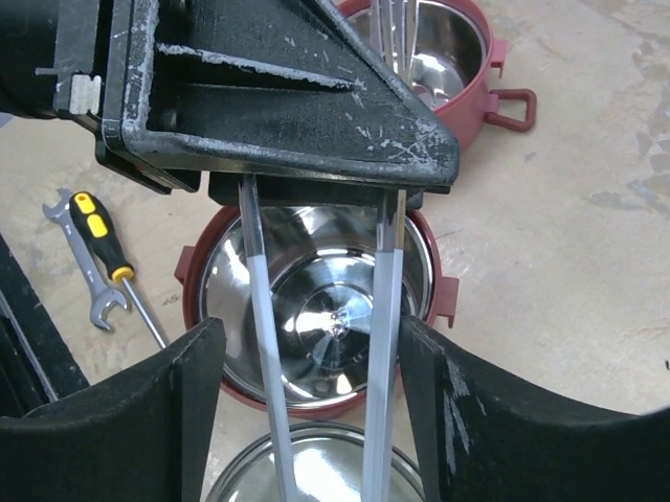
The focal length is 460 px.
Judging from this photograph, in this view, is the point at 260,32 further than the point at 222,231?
No

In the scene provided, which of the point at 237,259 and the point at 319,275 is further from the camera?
the point at 319,275

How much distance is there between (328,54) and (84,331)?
0.34 m

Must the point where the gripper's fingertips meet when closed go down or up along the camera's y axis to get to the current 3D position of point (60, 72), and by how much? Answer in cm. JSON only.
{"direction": "up", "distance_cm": 7.0}

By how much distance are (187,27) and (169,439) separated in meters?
0.10

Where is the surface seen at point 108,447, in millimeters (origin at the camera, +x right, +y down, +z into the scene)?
(-35, 30, 67)

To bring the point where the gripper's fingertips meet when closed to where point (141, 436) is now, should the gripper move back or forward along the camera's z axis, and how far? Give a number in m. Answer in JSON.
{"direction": "back", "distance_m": 0.067}

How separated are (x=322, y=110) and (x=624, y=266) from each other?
271mm

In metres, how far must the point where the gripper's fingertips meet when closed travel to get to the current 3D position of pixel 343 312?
0.17

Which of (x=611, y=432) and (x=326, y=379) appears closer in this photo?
(x=611, y=432)

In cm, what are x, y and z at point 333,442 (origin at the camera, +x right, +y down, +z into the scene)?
(-0.1, 11.1, 26.1)

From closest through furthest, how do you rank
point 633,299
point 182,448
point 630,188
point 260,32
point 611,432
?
point 611,432 → point 182,448 → point 260,32 → point 633,299 → point 630,188

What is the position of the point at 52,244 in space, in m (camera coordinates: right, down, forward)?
(-0.268, -0.006, 0.419)

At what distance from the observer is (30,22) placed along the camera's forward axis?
0.391 feet

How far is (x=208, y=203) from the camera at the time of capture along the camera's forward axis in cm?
40.1

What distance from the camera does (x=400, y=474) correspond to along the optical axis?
24.1 cm

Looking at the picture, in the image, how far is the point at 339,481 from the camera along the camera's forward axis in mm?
260

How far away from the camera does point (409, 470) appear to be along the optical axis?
24.0 cm

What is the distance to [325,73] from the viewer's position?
126 mm

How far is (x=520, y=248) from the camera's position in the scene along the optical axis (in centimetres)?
32.6

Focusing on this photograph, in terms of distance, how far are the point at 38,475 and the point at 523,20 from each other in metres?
0.48

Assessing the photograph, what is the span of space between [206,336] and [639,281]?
291 millimetres

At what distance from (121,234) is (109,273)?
4.8 centimetres

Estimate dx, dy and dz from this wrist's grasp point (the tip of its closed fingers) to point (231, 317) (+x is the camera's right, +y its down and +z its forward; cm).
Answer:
(-5.4, 1.2, 12.2)

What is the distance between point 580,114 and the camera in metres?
0.36

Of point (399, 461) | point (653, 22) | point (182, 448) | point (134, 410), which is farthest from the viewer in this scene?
point (653, 22)

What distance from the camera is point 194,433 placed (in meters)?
0.11
